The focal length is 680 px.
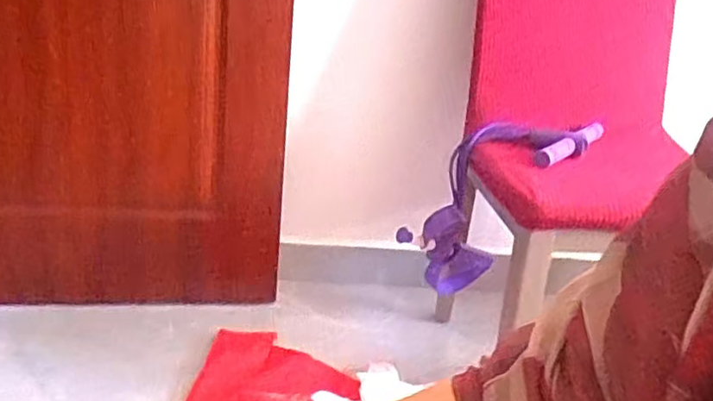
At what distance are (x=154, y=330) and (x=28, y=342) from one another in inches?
8.60

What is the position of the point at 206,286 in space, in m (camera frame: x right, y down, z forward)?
(-0.368, 0.212, 1.663)

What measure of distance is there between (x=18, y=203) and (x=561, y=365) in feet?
3.93

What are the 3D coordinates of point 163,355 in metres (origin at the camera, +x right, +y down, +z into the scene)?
(-0.349, 0.281, 1.227)

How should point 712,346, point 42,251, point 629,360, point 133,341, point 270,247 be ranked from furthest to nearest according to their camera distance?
point 270,247 → point 42,251 → point 133,341 → point 629,360 → point 712,346

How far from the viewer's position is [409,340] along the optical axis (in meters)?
1.36

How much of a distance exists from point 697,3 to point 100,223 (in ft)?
4.27

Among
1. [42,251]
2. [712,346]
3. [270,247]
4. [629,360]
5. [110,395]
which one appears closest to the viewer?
[712,346]

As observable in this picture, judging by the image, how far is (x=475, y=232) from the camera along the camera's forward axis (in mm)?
1493

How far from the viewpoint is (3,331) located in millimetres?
1247

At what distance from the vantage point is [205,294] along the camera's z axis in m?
1.69

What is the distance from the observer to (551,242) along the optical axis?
0.99 meters

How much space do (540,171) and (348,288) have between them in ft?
1.88

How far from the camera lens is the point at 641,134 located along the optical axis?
4.143ft

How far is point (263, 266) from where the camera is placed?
178.3 centimetres

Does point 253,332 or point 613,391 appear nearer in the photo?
point 613,391

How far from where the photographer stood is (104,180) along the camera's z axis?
4.244ft

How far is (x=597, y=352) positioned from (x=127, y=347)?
42.19 inches

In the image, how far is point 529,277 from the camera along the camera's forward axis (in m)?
1.01

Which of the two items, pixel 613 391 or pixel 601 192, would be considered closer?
pixel 613 391

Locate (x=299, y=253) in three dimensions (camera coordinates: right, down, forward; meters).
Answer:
(-0.126, 0.117, 1.512)

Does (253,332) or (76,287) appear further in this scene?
(76,287)

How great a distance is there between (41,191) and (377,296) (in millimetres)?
725
